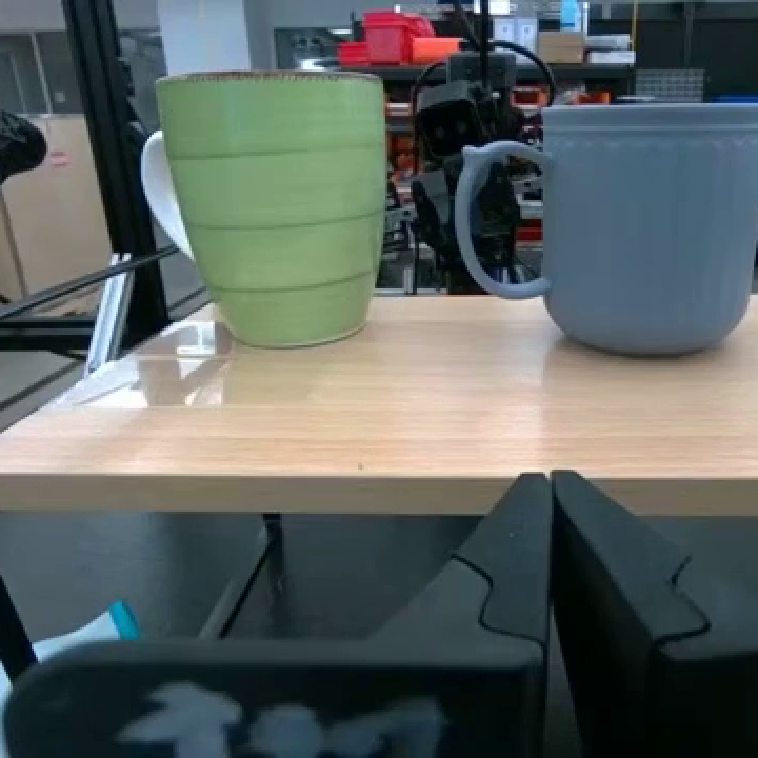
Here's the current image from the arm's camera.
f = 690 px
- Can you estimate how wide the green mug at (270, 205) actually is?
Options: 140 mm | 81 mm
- 81 mm
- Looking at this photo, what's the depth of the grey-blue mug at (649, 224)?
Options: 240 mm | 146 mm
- 240 mm
